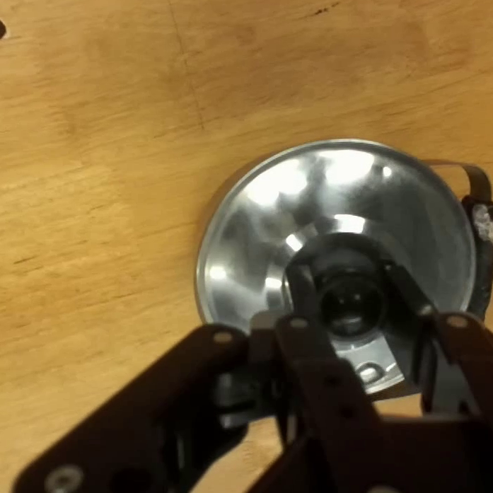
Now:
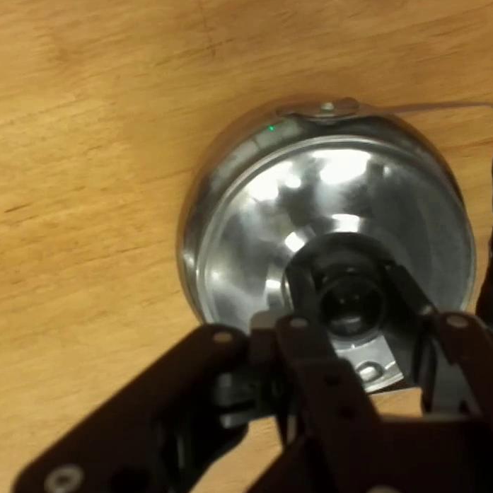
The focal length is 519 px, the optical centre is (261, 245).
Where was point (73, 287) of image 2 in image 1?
[73, 329]
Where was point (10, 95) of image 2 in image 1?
[24, 162]
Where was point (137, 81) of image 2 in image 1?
[137, 151]
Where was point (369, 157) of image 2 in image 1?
moved
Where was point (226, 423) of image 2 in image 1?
on the gripper
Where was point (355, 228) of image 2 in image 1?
moved
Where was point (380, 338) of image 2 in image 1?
moved
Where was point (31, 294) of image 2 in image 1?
[34, 337]
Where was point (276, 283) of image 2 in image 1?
moved
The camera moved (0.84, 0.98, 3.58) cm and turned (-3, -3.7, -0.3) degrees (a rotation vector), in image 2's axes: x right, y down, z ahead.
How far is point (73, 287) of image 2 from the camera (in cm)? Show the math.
Match in image 1: (73, 329)
Lens distortion: small
Corrected for the turn = (73, 329) rotated by (3, 3.7, 0.3) degrees = (111, 299)
Shift in x = 111 − 73 = 38 px
Pixels from centre = 111 − 261 = -150 px
Depth = (focal length × move right − pixels from centre × move ahead) / shift = (519 × 0.84 − (-150) × 3.58) / 38 = (435.96 − (-537)) / 38 = 972.96 / 38 = 25.6 cm
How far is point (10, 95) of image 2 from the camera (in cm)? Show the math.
Match in image 1: (24, 162)
Lens distortion: small
Corrected for the turn = (24, 162) rotated by (3, 3.7, 0.3) degrees = (62, 135)
Shift in x = 62 − 10 = 52 px
Pixels from centre = 62 − 261 = -199 px
Depth = (focal length × move right − pixels from centre × move ahead) / shift = (519 × 0.84 − (-199) × 3.58) / 52 = (435.96 − (-712.42)) / 52 = 1148.38 / 52 = 22.1 cm
